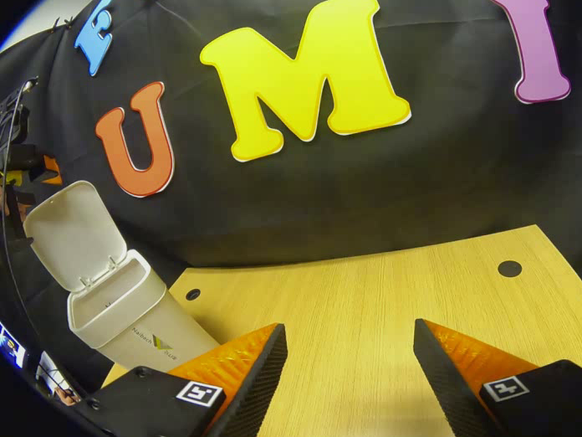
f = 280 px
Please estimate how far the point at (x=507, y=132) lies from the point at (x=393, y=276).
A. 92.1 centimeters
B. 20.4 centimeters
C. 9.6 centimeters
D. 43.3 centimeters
D
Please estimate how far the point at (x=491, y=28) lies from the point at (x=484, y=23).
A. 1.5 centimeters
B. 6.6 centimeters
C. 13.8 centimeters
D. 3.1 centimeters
A
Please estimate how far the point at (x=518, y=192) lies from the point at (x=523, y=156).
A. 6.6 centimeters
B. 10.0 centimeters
B
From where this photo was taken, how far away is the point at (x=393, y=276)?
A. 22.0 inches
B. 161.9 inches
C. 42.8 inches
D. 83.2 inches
A
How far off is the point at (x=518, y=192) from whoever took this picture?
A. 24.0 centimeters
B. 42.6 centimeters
B
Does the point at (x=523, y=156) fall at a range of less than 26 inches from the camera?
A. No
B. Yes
B
